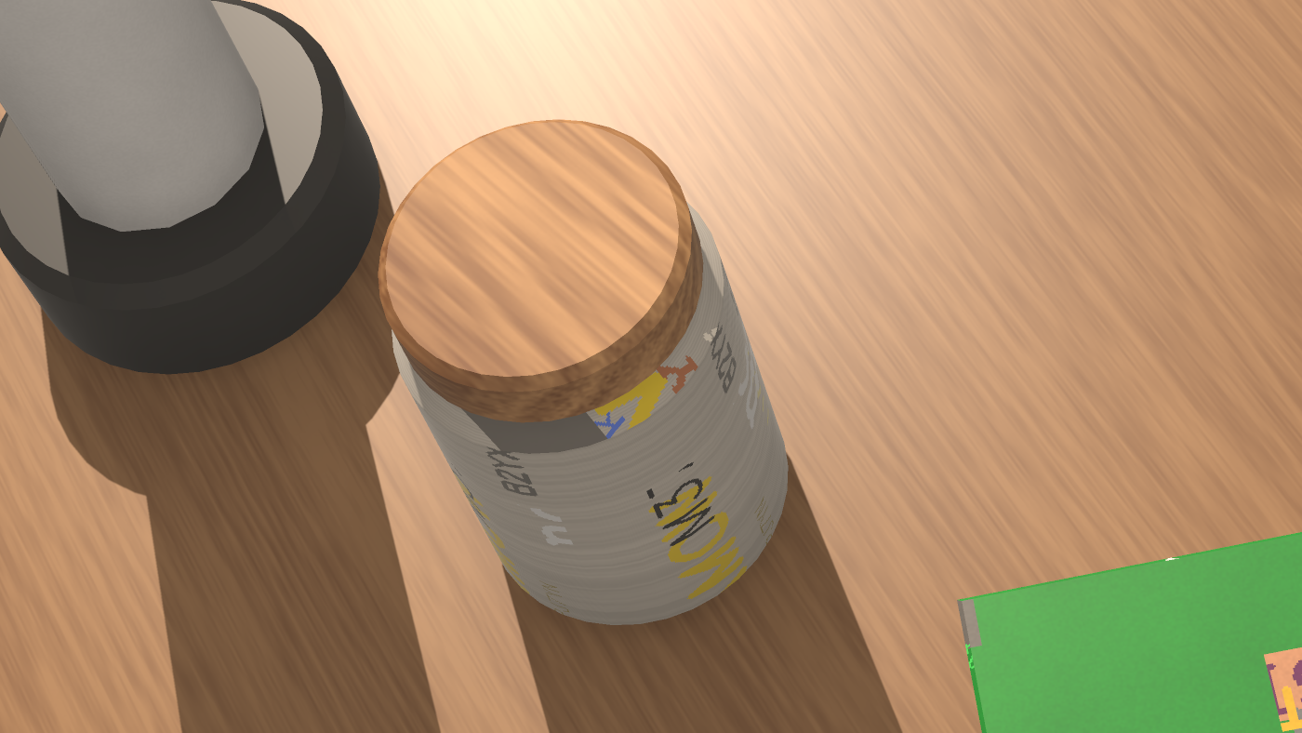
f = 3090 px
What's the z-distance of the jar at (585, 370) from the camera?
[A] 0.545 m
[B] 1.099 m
A
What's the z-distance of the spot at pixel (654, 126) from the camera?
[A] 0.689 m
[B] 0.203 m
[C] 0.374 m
A
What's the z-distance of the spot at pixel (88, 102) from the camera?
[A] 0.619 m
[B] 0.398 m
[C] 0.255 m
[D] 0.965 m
A
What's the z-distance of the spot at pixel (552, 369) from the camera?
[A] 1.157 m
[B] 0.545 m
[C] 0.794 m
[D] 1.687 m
B
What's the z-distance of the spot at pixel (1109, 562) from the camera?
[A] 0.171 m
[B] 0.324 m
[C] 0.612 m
C
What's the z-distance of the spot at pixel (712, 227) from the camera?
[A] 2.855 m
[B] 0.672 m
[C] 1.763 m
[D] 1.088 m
B
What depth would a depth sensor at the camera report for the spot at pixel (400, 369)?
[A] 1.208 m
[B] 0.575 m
B
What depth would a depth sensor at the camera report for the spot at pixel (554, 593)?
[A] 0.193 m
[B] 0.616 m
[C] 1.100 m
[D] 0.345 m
B
